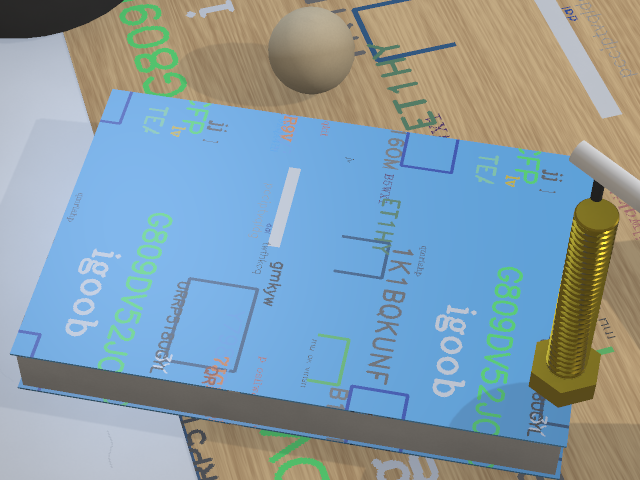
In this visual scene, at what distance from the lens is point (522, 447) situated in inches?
26.58

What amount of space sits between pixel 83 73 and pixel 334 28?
13.2 centimetres

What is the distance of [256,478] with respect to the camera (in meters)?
0.685

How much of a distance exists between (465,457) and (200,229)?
15.6 centimetres

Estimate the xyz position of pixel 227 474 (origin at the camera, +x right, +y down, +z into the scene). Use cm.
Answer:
(-3.8, 9.7, 68.6)

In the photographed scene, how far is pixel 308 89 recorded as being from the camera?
809 mm

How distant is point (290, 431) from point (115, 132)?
173mm

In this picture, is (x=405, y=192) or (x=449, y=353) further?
(x=405, y=192)

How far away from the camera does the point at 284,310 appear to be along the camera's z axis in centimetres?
70.9

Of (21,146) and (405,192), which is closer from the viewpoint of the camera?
(405,192)

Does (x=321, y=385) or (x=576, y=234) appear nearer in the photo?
(x=576, y=234)

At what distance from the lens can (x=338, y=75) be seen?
31.74 inches

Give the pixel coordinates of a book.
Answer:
[309,281]

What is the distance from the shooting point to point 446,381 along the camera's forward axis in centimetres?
68.6

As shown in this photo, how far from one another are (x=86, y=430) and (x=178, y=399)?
0.041 m

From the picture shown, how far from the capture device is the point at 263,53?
2.775 ft

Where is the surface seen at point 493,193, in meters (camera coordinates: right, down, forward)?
(0.079, -0.021, 0.752)

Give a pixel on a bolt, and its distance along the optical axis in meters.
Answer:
[577, 309], 0.447 meters

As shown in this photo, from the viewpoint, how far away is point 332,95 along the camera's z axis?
32.55 inches
